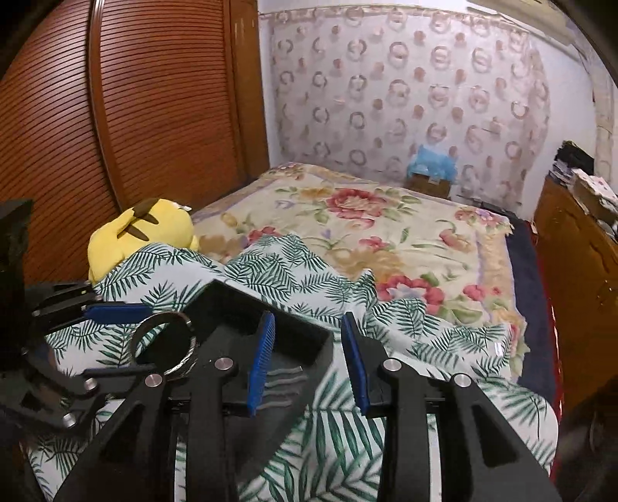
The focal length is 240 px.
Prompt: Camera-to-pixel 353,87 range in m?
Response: 1.46

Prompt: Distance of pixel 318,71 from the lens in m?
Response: 1.47

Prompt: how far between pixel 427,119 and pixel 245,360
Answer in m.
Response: 1.93

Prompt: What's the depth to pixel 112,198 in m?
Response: 0.65

